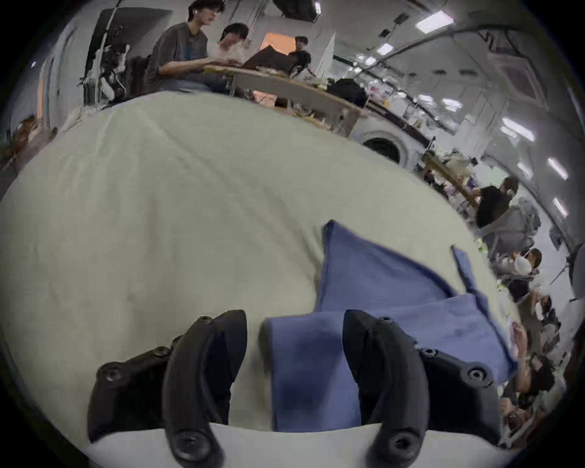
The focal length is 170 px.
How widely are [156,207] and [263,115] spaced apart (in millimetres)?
525

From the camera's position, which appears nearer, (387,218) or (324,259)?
(324,259)

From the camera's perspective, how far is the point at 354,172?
1.250 feet

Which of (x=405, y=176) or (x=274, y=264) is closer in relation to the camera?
(x=274, y=264)

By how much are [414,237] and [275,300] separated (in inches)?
11.80

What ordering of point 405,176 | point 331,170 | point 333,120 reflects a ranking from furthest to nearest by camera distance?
point 333,120
point 405,176
point 331,170

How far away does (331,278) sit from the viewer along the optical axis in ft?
0.49

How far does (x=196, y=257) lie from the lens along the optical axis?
122 mm

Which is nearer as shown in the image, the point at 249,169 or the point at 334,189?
the point at 249,169

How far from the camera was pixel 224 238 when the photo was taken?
14.2 centimetres

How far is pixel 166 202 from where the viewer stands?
14.1cm

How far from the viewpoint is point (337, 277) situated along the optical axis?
15.1cm

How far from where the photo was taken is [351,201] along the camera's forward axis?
270mm

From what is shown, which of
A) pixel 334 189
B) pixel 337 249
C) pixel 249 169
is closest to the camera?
pixel 337 249

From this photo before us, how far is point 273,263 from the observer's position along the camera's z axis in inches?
5.66

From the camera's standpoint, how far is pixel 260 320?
0.11 m

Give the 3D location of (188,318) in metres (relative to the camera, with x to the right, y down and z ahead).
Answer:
(-0.068, 0.055, 0.092)

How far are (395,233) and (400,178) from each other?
452mm

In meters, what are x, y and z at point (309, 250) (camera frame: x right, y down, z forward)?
(0.016, 0.016, 0.166)

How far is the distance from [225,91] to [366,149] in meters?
1.02

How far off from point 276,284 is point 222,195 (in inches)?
4.40

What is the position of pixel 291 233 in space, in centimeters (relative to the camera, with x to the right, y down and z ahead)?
(-0.2, -0.1, 17.4)

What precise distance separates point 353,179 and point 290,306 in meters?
0.31
